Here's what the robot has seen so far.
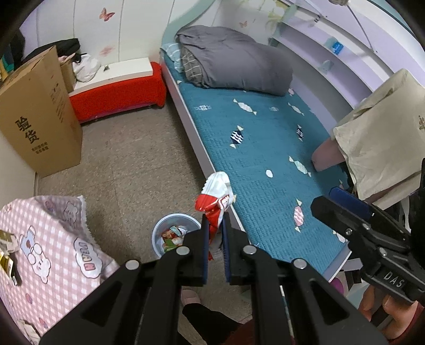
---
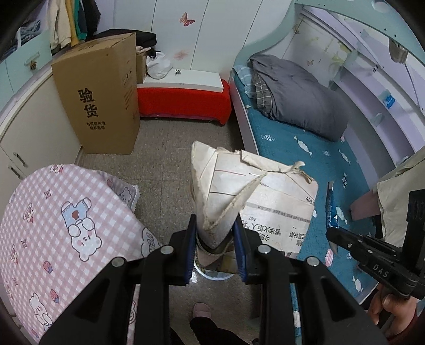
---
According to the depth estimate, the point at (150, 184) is 41 inches from the camera.
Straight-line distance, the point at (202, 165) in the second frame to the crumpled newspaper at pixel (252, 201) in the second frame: 2 inches.
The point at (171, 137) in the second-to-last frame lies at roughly 48 inches from the camera.
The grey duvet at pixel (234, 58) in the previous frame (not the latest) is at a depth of 32 inches.
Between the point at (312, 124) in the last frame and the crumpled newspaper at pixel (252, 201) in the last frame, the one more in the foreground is the crumpled newspaper at pixel (252, 201) in the last frame.
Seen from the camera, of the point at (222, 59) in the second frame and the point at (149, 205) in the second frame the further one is the point at (222, 59) in the second frame.
